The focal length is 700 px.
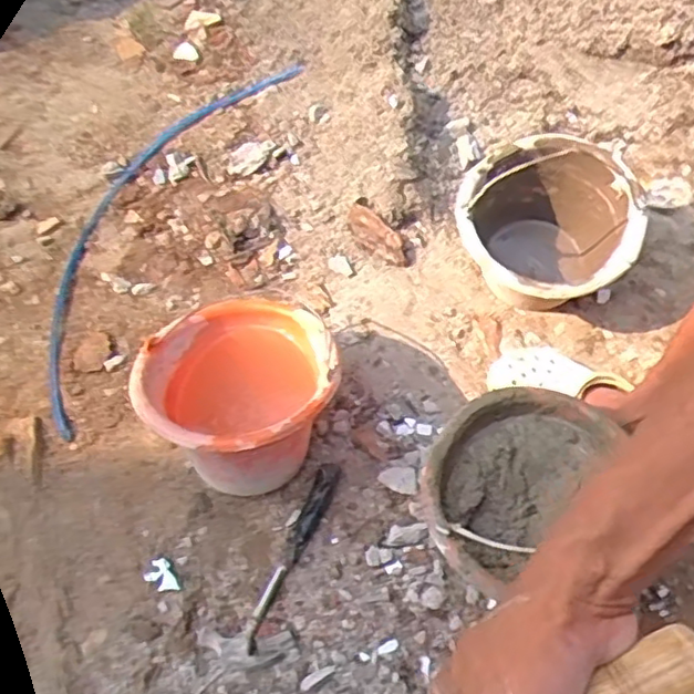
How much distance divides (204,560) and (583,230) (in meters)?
0.721

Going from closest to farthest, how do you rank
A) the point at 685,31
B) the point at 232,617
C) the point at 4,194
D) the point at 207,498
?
1. the point at 232,617
2. the point at 207,498
3. the point at 685,31
4. the point at 4,194

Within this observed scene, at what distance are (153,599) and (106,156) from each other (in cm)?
80.4

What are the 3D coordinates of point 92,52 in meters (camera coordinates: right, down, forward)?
(-0.510, -0.590, 1.401)

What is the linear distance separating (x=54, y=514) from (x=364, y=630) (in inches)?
15.96

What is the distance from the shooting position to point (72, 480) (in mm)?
895

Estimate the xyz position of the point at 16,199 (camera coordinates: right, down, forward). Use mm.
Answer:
(-569, -253, 1198)

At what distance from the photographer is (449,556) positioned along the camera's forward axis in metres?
0.707

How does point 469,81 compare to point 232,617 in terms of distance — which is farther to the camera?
point 469,81

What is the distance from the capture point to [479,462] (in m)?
0.800

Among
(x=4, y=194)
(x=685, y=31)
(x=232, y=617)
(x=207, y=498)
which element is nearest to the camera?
(x=232, y=617)

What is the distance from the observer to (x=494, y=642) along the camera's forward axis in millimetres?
313

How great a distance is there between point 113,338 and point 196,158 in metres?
0.391

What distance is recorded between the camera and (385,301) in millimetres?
1071

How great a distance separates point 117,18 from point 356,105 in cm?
57.8

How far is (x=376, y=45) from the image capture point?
1180 mm

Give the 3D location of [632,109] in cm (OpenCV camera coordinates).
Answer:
(45.9, -38.3, 113.0)

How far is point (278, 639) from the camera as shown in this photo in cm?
78.6

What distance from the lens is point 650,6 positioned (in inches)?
41.94

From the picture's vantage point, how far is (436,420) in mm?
961

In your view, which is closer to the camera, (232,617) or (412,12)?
(232,617)

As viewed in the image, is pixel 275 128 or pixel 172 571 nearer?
pixel 172 571

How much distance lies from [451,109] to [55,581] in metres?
0.925
